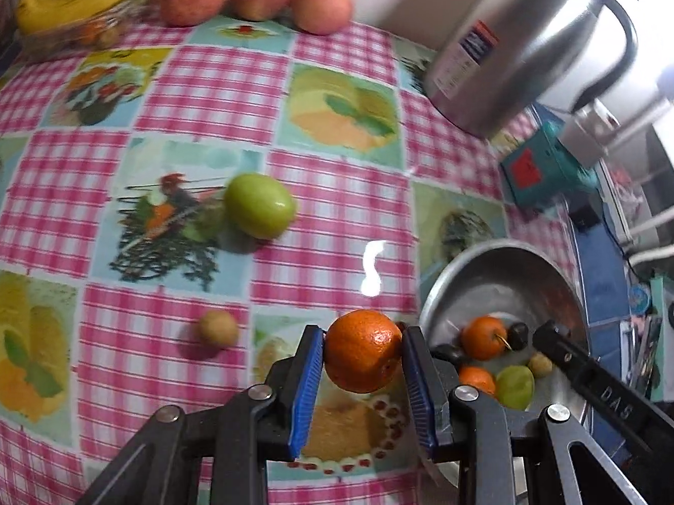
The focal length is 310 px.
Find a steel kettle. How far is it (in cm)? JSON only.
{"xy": [520, 43], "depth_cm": 21.5}
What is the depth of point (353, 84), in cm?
28.2
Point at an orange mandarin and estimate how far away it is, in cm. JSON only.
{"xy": [362, 349], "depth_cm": 11.0}
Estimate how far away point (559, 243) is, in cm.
33.1
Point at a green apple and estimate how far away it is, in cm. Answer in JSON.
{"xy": [260, 206], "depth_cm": 17.7}
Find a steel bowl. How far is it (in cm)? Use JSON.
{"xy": [460, 270], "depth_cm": 21.8}
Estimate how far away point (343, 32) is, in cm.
31.6
